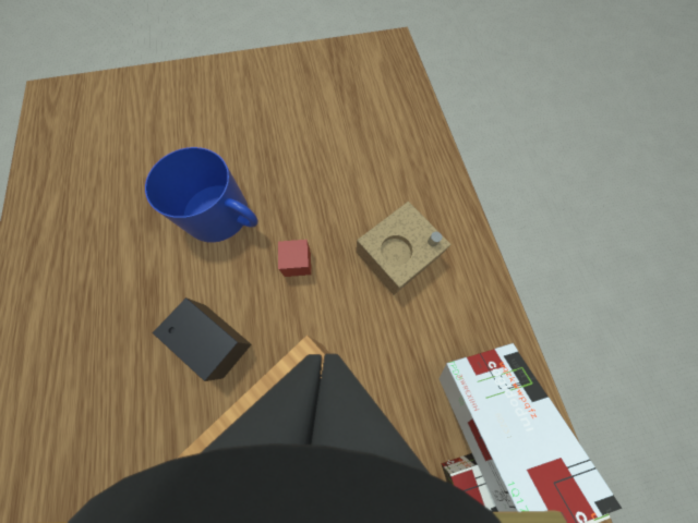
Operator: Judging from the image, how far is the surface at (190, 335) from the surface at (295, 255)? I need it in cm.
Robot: approx. 13 cm
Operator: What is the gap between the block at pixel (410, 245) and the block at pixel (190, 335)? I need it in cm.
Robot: approx. 16 cm
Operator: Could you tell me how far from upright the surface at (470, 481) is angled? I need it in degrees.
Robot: approx. 90 deg
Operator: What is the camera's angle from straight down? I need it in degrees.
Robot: approx. 19 deg
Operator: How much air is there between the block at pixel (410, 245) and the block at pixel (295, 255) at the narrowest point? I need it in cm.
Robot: approx. 6 cm
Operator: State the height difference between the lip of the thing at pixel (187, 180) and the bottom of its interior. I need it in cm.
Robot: approx. 7 cm
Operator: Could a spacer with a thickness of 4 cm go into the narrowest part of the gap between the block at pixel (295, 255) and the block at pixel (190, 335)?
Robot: yes
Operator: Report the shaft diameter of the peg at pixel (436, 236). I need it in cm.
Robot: approx. 1 cm
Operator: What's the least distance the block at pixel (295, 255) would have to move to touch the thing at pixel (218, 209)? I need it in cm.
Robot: approx. 3 cm
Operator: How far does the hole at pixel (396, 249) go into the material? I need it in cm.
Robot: approx. 1 cm
